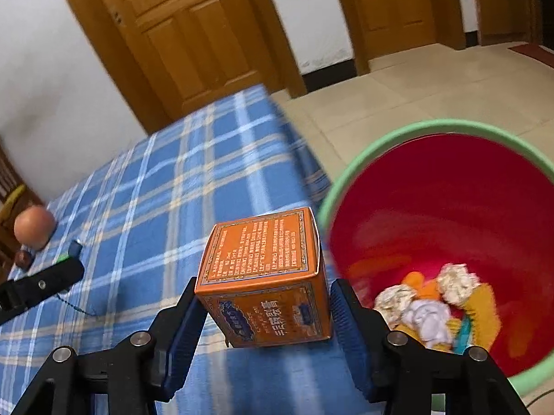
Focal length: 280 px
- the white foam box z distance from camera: white foam box not found
